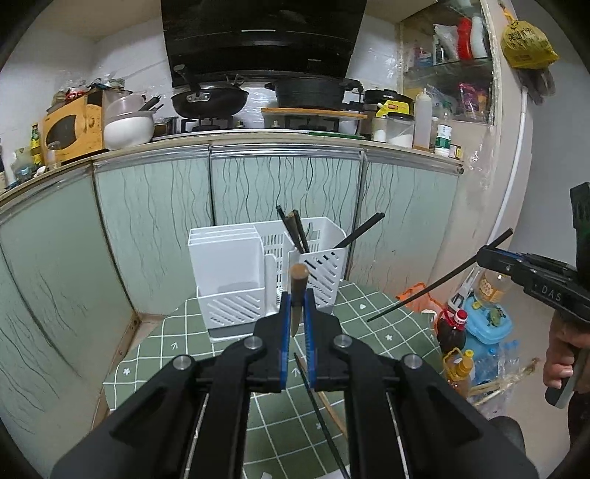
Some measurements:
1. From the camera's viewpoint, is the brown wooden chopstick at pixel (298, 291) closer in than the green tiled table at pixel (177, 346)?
Yes.
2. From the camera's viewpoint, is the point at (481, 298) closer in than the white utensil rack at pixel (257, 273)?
No.
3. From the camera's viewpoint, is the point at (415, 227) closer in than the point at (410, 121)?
No.
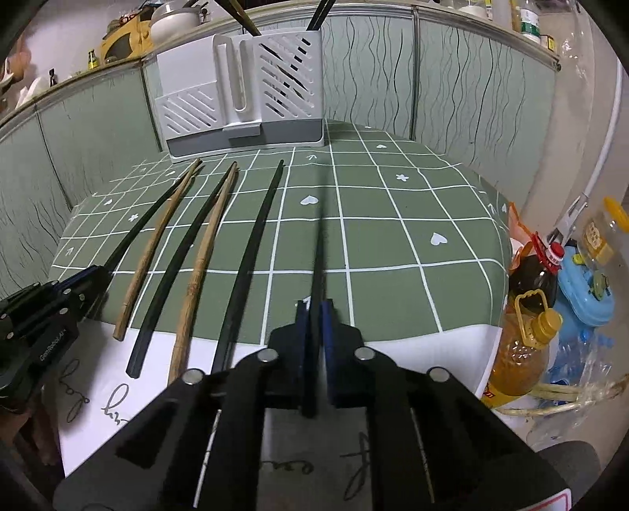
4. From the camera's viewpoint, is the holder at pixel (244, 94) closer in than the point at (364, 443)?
No.
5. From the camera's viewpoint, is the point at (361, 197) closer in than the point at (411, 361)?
No.
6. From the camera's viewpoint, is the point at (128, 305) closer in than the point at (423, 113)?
Yes.
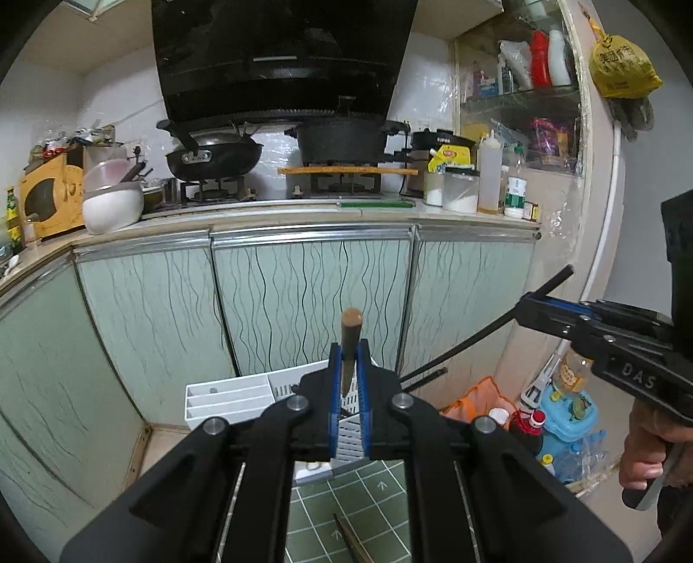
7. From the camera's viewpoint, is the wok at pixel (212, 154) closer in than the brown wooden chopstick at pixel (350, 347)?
No.
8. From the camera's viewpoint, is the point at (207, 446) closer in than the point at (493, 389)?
Yes.
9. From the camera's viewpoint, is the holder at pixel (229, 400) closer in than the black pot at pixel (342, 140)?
Yes.
